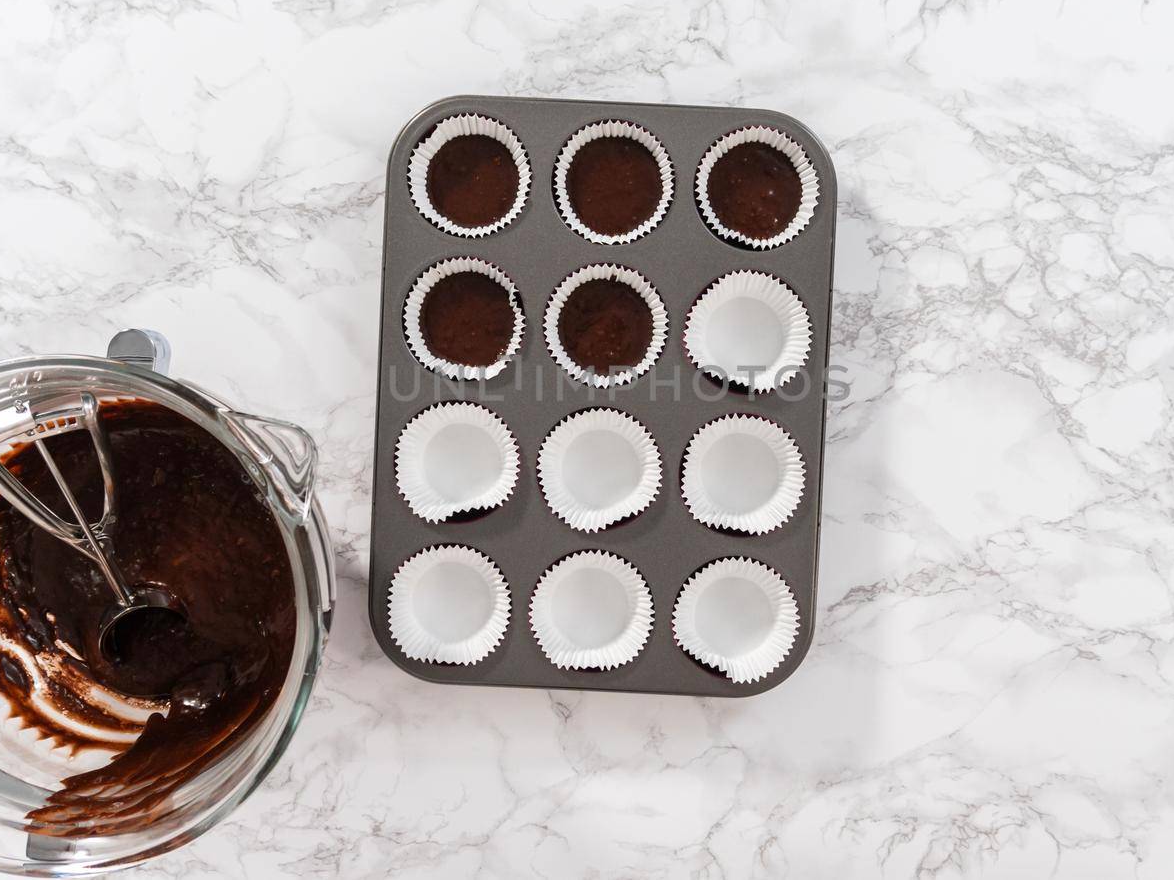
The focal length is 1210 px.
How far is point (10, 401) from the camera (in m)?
0.556
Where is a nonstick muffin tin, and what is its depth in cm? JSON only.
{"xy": [632, 413], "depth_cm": 70.9}
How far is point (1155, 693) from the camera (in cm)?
75.9
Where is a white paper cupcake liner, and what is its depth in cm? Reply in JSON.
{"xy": [736, 618], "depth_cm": 73.6}
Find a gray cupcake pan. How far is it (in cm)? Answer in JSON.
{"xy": [560, 394], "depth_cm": 70.8}
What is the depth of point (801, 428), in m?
0.709
